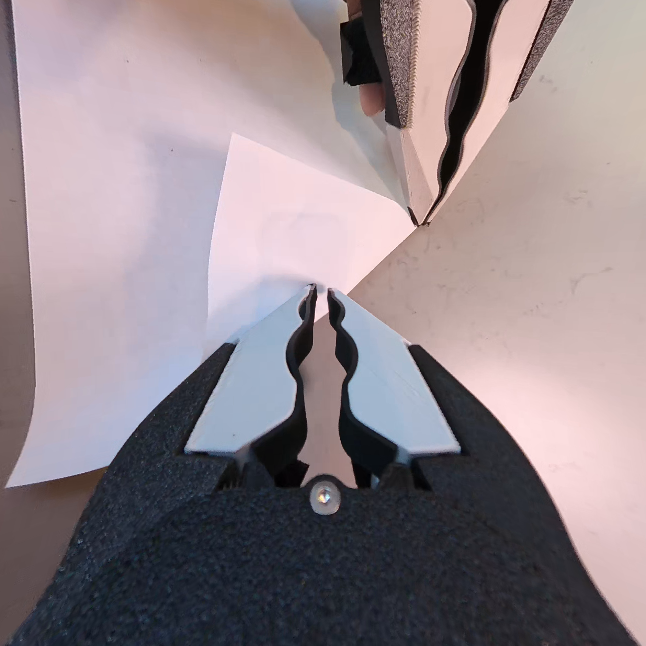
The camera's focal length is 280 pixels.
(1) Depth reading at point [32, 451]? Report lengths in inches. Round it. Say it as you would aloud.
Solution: Five inches
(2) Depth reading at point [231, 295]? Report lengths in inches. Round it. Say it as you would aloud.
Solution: Six inches
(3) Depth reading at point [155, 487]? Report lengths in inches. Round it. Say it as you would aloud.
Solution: Two inches
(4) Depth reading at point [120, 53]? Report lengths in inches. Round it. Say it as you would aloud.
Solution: Six inches
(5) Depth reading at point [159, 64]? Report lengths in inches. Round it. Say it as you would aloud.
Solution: Six inches
